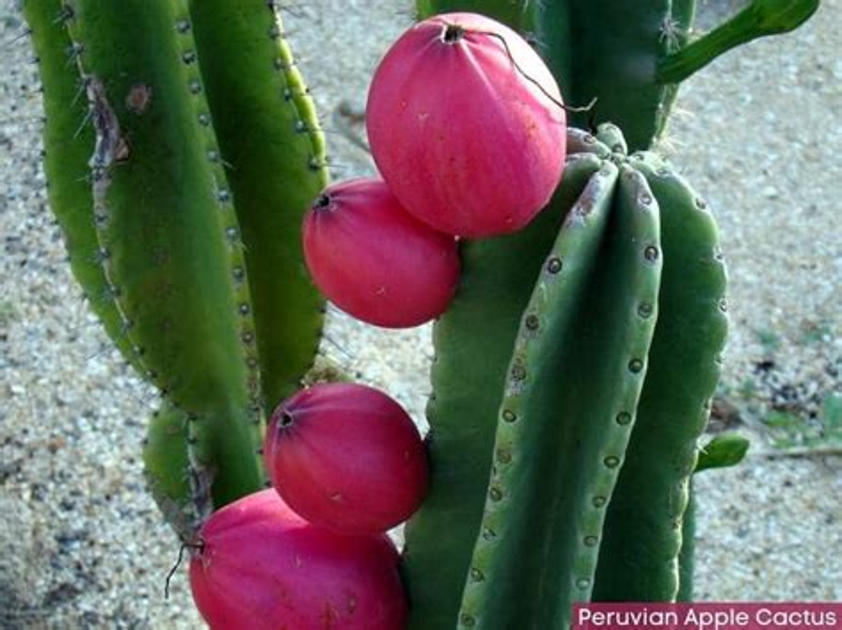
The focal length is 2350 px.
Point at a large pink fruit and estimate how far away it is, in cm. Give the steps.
Location: (466, 125)
Edges: (430, 18), (503, 233)
Apparent size = sqrt((503 - 430)^2 + (233 - 18)^2) = 227 px
Physical size: about 7.0 cm
Distance from the camera = focal length * physical size / apparent size = 2350 * 7.0 / 227 = 72.5 cm
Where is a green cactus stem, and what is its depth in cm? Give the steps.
Location: (668, 401)
Edges: (640, 600), (697, 196)
Apparent size = sqrt((697 - 640)^2 + (600 - 196)^2) = 408 px
Physical size: about 13.6 cm
Distance from the camera = focal length * physical size / apparent size = 2350 * 13.6 / 408 = 78.3 cm
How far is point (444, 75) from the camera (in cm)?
71.1
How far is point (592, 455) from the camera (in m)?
0.75
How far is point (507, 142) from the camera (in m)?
0.72
